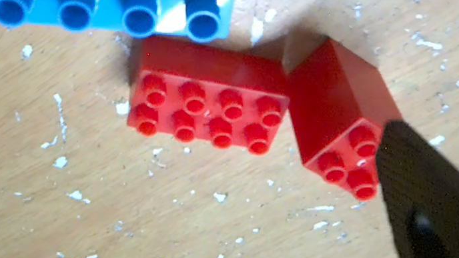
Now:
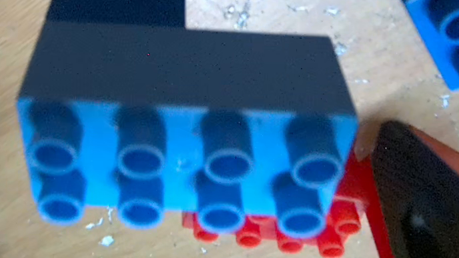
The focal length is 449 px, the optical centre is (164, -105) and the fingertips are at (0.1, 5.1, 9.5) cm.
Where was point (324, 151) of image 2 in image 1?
out of view
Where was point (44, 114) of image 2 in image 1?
out of view
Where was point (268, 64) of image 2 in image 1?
out of view
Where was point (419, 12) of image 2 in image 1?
out of view
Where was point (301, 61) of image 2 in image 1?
out of view
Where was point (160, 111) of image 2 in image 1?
out of view
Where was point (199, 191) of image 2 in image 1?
[122, 0]
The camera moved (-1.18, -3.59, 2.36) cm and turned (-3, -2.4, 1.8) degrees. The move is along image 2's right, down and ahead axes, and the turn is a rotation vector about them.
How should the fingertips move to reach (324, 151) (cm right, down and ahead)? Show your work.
In image 1: out of view, so can't triangulate
Depth by eye ~ 7.8 cm
Right of the camera ~ 2.8 cm
Down from the camera ~ 4.2 cm
From the fingertips = (right, down, depth) - fingertips = (2.8, 4.2, 7.8) - (0.1, 5.1, 9.5) = (2.7, -0.9, -1.7) cm
Between the fingers? maybe
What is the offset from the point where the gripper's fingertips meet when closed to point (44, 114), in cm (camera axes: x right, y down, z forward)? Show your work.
In image 1: out of view, so can't triangulate
Depth by eye ~ 8.2 cm
Right of the camera ~ -2.2 cm
Down from the camera ~ 3.7 cm
From the fingertips = (right, down, depth) - fingertips = (-2.2, 3.7, 8.2) - (0.1, 5.1, 9.5) = (-2.3, -1.4, -1.3) cm
Between the fingers? maybe
